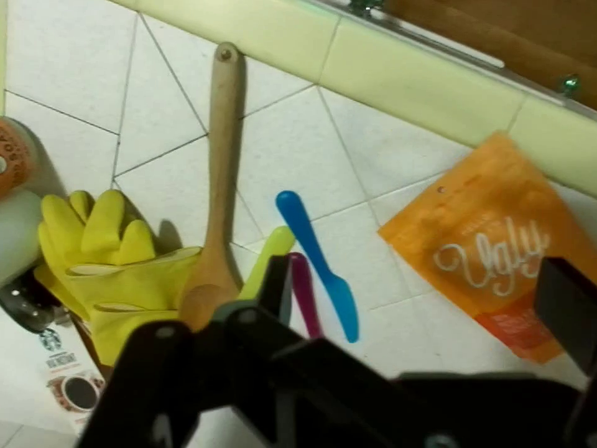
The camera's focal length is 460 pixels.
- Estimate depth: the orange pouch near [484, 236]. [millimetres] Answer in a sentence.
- I'd estimate 379 mm.
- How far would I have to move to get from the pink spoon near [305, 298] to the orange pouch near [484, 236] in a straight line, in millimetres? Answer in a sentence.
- The distance is about 181 mm.
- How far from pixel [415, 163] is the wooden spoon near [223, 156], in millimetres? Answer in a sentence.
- They're about 164 mm apart.
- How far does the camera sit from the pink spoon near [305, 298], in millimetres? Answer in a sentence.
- Its depth is about 456 mm.
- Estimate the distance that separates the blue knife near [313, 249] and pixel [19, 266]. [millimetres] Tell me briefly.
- 263 mm
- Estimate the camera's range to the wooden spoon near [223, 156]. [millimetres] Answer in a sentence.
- It's roughly 398 mm from the lens.
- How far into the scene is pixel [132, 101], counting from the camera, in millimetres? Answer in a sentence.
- The camera is 408 mm from pixel [132, 101].
